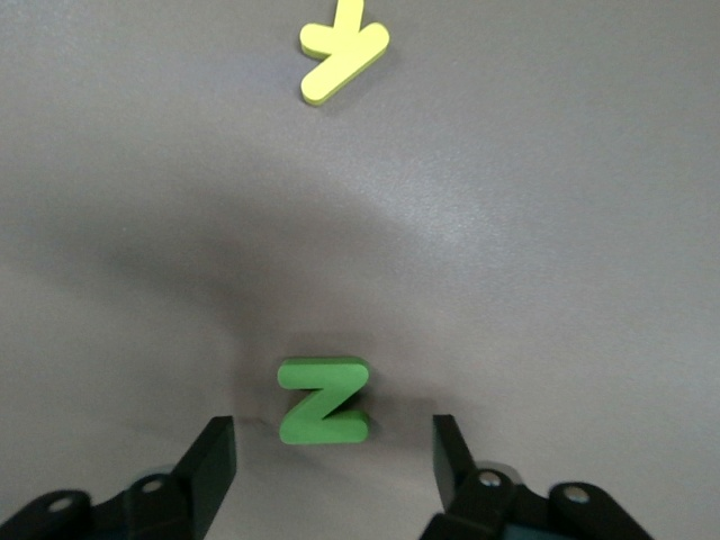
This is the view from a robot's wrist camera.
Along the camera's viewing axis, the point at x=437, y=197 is 15.3cm out.
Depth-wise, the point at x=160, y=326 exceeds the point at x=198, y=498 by 3.2cm.
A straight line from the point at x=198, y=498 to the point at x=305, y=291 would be 7.0cm long.
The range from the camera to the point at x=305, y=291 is 15.4cm.
